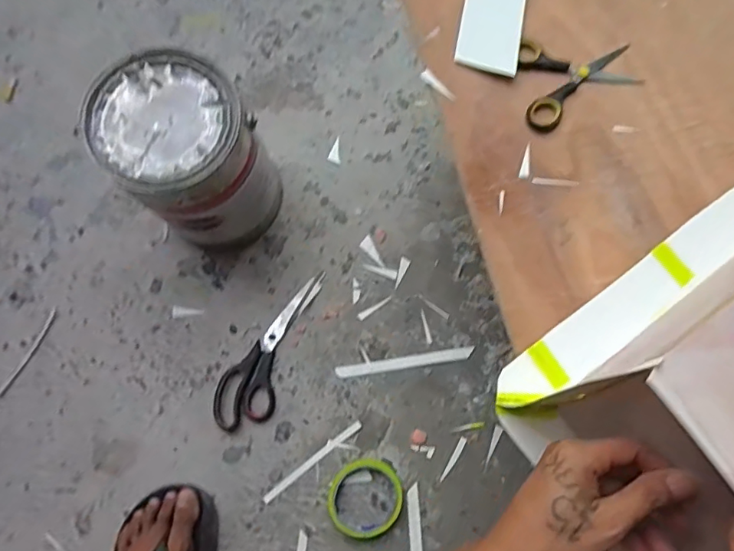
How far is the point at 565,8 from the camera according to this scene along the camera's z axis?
0.527 meters

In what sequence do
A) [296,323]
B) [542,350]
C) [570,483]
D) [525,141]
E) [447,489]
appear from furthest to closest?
1. [296,323]
2. [447,489]
3. [525,141]
4. [542,350]
5. [570,483]

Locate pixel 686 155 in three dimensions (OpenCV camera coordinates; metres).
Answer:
(0.312, -0.116, 0.486)

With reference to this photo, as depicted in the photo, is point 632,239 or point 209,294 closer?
point 632,239

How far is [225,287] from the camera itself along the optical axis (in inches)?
28.70

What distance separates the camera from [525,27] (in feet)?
1.697

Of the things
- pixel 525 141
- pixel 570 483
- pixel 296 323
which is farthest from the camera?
pixel 296 323

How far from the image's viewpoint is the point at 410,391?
679 millimetres

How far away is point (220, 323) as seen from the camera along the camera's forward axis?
28.17 inches

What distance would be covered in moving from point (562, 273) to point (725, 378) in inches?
6.93

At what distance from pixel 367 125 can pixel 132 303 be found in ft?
1.353

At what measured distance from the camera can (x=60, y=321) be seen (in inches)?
29.00

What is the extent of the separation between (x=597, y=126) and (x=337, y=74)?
434mm

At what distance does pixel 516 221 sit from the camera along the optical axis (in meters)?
0.479

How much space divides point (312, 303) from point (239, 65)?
37.7 cm

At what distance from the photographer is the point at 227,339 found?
2.333ft

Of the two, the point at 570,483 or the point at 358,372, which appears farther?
the point at 358,372

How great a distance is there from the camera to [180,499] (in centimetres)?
63.9

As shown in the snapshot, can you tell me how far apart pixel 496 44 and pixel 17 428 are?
0.749 m

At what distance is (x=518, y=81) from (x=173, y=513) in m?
0.623

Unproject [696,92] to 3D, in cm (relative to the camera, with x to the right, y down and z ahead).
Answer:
(33.1, -18.3, 50.2)

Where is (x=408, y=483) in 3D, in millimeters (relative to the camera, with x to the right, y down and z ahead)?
(55, 267, 650)

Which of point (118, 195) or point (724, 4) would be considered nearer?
point (724, 4)
